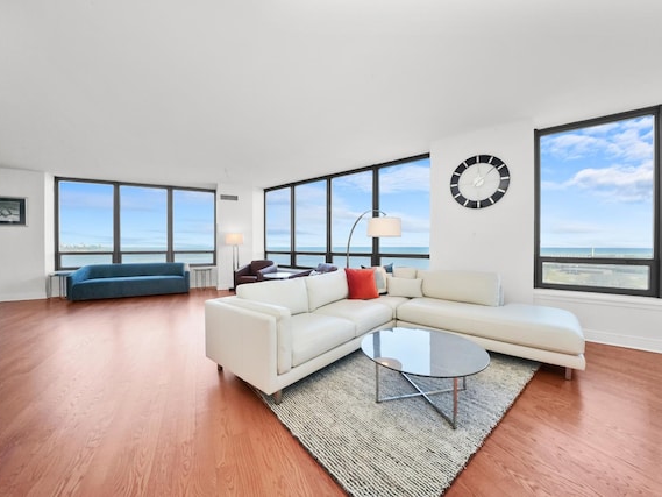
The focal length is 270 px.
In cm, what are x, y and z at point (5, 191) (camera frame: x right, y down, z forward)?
(-617, -108, 530)

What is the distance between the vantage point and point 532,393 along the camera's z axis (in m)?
2.05

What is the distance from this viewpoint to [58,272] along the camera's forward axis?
5.69 metres

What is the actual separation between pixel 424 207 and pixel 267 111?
3.06 meters

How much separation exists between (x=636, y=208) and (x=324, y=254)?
15.7 ft

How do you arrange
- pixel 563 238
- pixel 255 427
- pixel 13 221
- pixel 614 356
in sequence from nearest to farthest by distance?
pixel 255 427 < pixel 614 356 < pixel 563 238 < pixel 13 221

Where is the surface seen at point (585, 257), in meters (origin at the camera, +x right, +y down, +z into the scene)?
(3.09, 0.11, 3.24)

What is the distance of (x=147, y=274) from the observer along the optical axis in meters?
6.28

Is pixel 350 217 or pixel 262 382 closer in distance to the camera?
pixel 262 382

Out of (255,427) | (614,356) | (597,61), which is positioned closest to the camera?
(255,427)

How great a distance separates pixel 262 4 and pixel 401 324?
3026mm

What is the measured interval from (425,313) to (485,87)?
7.59 feet

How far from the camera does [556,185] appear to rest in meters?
3.42

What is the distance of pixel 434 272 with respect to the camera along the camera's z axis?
3523mm

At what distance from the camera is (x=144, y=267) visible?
6.27m

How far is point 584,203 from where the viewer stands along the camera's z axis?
3.30 metres

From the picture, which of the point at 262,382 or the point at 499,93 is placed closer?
the point at 262,382

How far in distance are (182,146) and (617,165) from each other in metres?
5.73

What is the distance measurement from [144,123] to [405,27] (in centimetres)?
319

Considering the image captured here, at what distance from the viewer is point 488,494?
1.24m

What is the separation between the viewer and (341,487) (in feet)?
4.21

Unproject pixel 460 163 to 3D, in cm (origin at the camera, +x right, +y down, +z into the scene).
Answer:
(182, -119, 378)

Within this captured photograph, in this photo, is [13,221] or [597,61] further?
[13,221]
